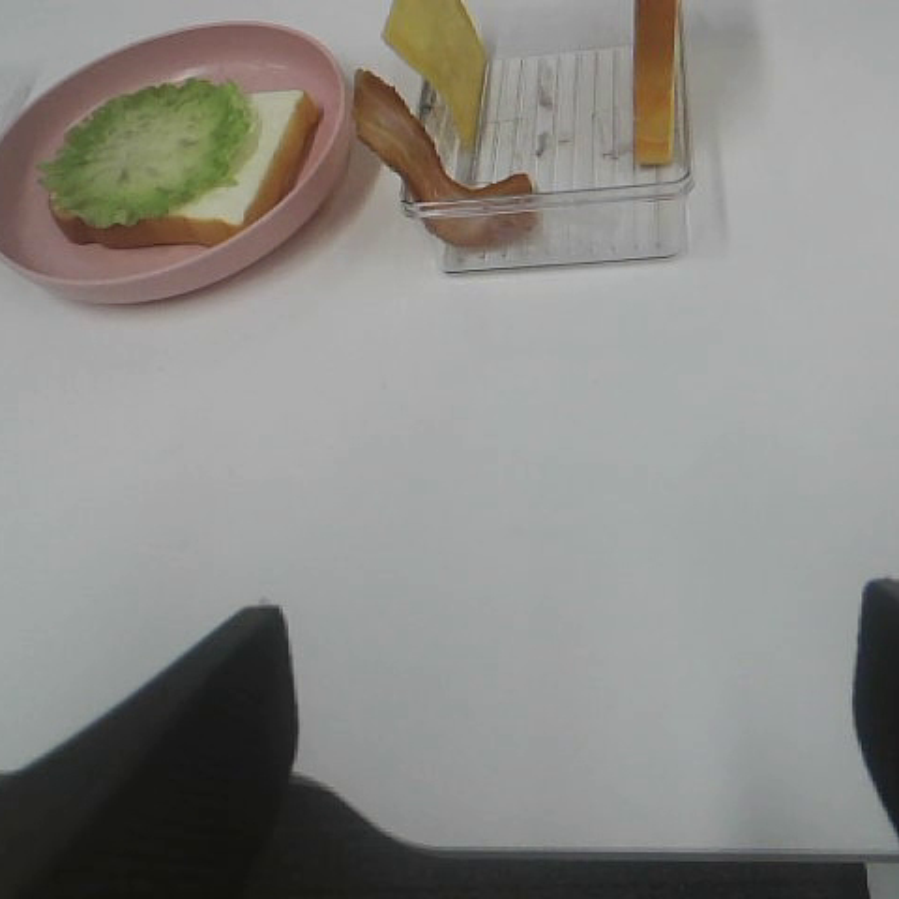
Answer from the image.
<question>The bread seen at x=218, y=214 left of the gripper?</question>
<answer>Yes</answer>
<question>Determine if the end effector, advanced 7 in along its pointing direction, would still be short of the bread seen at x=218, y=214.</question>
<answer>Yes</answer>
